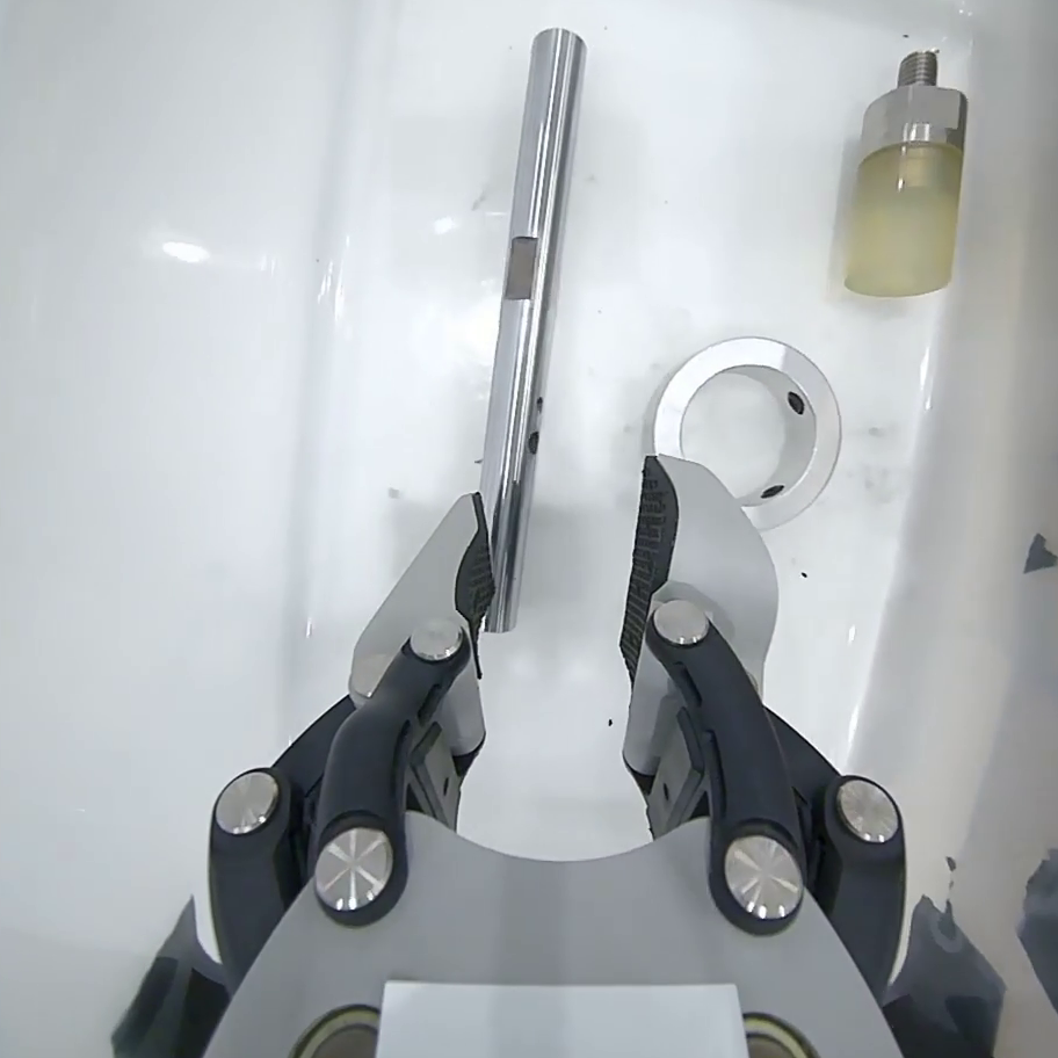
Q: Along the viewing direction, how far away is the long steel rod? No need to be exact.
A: 14 cm
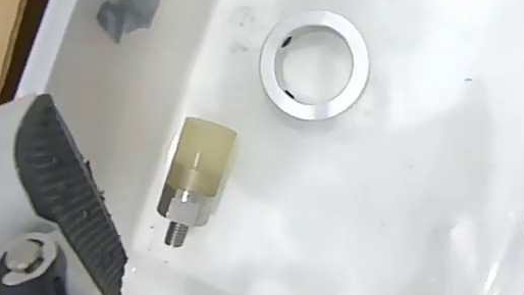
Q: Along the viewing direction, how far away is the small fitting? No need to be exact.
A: 22 cm
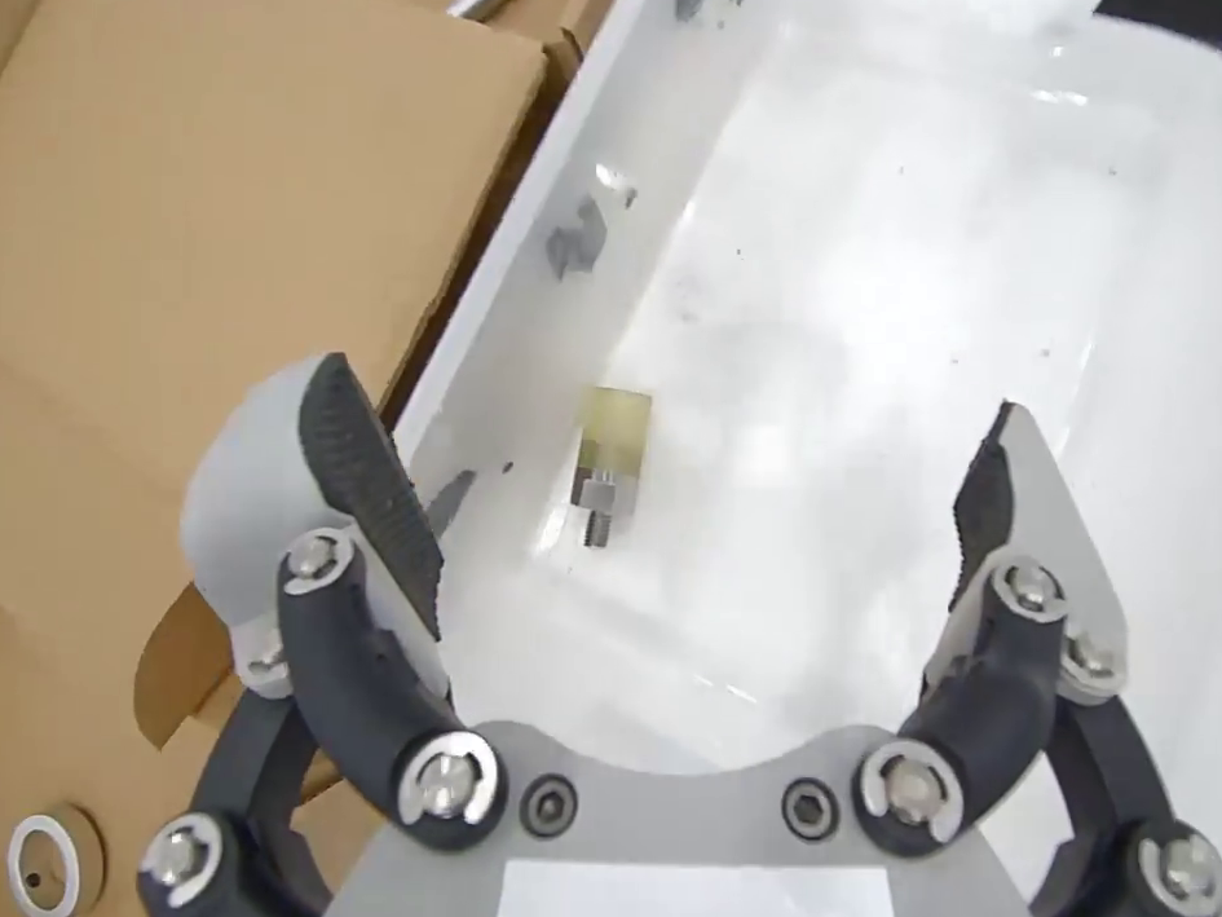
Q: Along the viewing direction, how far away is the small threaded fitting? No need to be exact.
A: 23 cm
